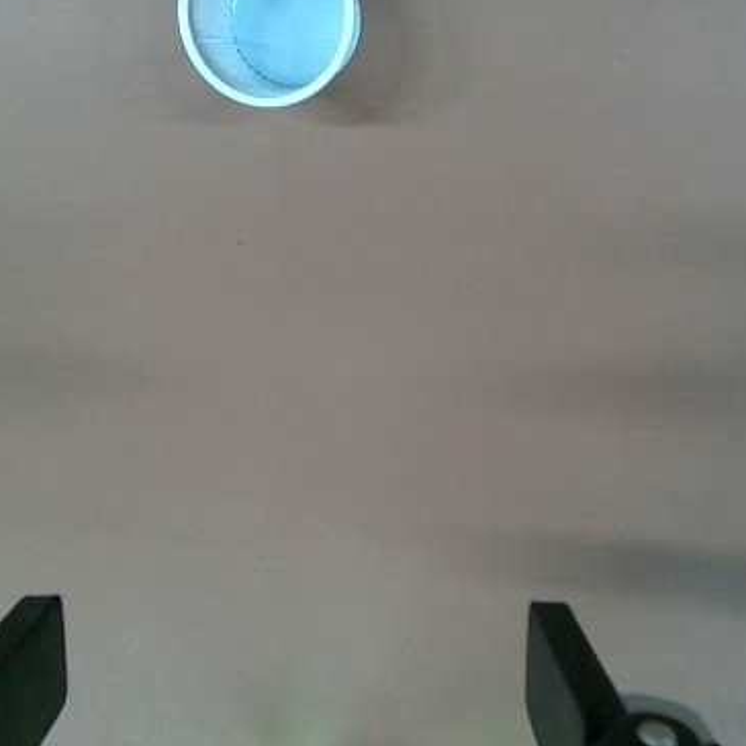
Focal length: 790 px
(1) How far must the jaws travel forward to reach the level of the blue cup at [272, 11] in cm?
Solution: 34.7
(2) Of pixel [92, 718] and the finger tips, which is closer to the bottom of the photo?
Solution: pixel [92, 718]
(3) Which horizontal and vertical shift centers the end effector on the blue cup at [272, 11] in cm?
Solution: left: 3.7; up: 21.7
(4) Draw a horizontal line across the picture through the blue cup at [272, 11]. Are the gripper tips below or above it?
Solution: below
